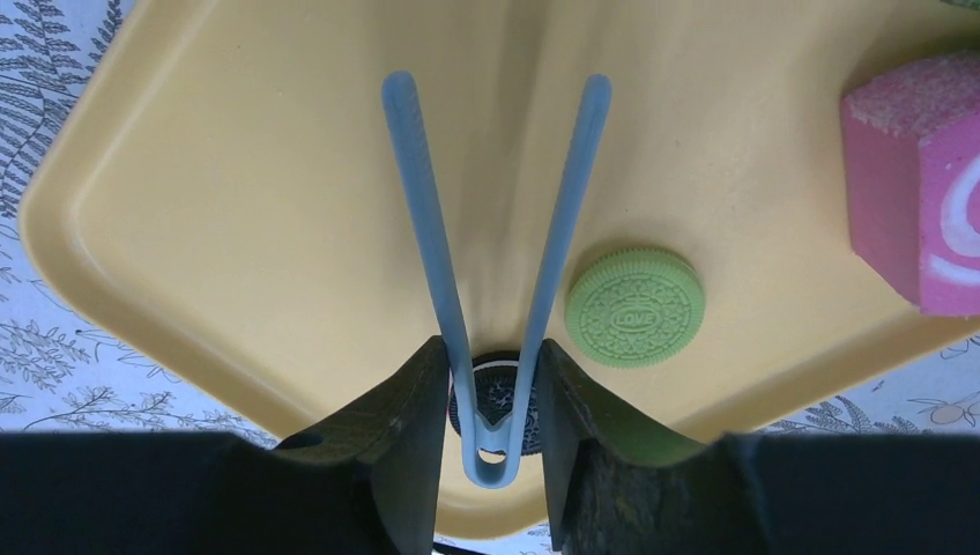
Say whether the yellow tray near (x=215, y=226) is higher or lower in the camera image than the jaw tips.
In the camera image, the yellow tray near (x=215, y=226) appears higher than the jaw tips.
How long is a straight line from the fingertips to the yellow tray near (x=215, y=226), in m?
Distance is 0.097 m.
